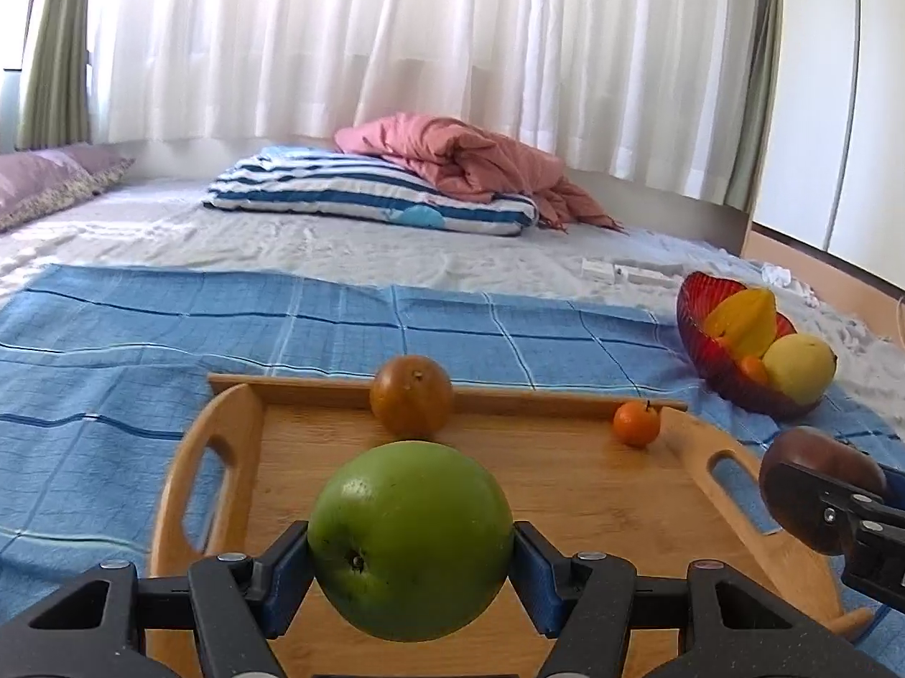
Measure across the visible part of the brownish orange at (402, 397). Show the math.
True span: about 5.4 cm
Endpoints: (368, 397), (453, 397)
Span in the image = 453 - 368 = 85 px
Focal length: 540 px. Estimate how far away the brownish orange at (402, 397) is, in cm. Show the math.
Depth = focal length * true span / span in the image = 540 * 5.4 / 85 = 34.3 cm
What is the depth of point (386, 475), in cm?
12.7
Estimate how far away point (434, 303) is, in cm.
58.9
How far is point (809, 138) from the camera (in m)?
1.145
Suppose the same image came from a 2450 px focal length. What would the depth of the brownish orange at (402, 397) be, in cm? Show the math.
Depth = focal length * true span / span in the image = 2450 * 5.4 / 85 = 155.6 cm
